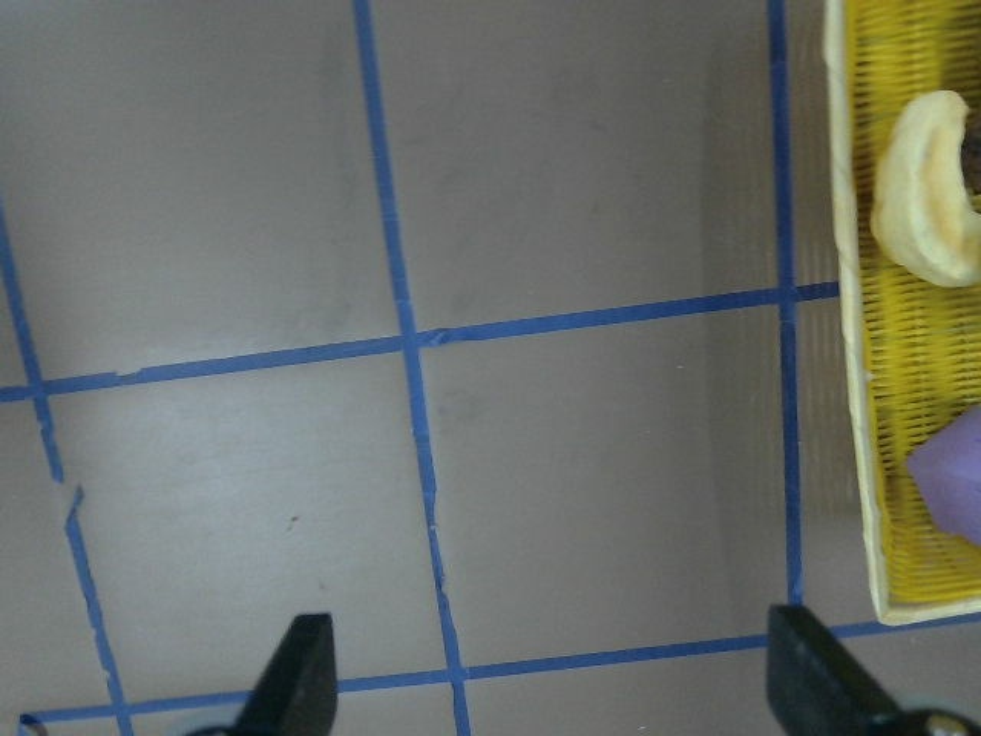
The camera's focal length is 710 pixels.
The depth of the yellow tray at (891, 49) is 40.6 centimetres.
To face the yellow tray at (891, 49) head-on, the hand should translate 21.4 centimetres to the right and 21.5 centimetres up.
